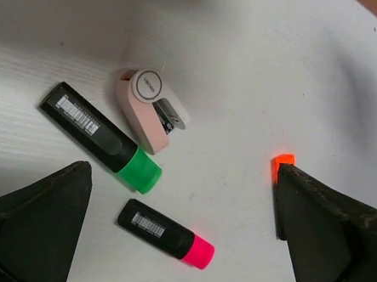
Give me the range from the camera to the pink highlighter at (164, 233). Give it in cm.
28.3 centimeters.
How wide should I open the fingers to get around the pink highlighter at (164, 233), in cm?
2.5 centimeters.
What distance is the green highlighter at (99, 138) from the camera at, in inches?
9.3 inches.
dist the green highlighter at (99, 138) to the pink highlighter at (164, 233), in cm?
10.4 centimeters.
